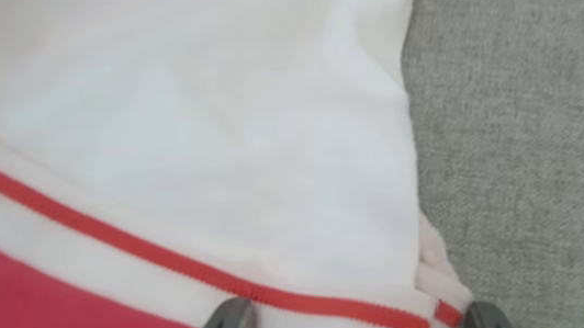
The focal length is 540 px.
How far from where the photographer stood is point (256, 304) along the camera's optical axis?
0.100 metres

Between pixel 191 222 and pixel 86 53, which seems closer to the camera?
pixel 191 222

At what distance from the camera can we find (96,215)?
0.376ft

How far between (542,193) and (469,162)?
0.68 inches

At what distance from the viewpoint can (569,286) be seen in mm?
100

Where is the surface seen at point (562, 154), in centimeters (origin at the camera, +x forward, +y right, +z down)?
(11.6, 6.1, -0.3)

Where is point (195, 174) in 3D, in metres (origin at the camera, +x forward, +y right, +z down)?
(0.116, -0.019, 0.002)

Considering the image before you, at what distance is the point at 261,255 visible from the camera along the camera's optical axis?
0.106m

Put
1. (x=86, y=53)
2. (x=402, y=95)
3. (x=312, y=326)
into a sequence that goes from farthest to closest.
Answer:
(x=86, y=53) > (x=402, y=95) > (x=312, y=326)

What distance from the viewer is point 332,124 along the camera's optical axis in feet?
0.383

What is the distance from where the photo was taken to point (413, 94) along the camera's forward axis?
0.428ft

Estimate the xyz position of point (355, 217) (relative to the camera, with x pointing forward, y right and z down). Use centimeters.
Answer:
(10.4, 1.2, 1.0)

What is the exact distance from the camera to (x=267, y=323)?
97 millimetres

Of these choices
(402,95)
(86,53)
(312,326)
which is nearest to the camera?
(312,326)

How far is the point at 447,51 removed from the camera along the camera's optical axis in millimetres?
137

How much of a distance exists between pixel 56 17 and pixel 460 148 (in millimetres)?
102

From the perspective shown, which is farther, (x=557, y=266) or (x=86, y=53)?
(x=86, y=53)

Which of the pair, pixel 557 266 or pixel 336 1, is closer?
pixel 557 266

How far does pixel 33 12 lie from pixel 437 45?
0.324 feet

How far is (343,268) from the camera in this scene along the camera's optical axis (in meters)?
0.099

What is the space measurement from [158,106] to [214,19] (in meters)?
0.027

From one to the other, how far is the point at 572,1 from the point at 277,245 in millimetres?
104
